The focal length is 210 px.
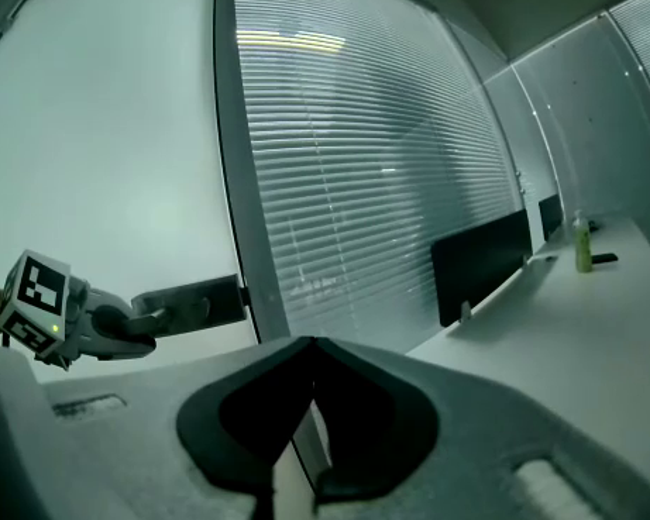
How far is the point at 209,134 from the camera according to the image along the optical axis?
1.092ft

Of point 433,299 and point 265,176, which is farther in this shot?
point 433,299

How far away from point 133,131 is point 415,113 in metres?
0.740

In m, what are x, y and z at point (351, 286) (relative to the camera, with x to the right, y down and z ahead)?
(0.057, 0.057, 0.454)

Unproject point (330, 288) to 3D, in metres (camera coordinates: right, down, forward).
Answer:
(0.012, 0.058, 0.435)

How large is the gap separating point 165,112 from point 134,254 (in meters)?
0.281

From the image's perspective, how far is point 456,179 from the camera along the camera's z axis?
0.610 m

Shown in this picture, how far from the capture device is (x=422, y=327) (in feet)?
1.754

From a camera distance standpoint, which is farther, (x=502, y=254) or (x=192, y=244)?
(x=502, y=254)

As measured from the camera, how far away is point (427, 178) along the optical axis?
0.553 metres

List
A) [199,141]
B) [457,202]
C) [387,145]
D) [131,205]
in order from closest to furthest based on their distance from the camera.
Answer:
1. [131,205]
2. [199,141]
3. [387,145]
4. [457,202]

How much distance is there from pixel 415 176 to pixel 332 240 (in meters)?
0.314

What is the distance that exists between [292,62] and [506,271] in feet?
3.148

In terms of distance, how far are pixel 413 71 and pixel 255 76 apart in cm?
58.2

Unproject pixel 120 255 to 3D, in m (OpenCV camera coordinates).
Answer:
(-0.355, 0.005, 0.284)

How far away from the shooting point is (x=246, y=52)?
331mm

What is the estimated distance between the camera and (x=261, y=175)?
369 mm

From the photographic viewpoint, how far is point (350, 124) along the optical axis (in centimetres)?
45.0

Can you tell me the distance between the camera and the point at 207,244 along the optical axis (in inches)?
13.71

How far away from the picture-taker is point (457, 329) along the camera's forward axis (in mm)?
524

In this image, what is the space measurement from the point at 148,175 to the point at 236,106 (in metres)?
0.210

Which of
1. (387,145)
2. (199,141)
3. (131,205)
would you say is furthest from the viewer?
(387,145)
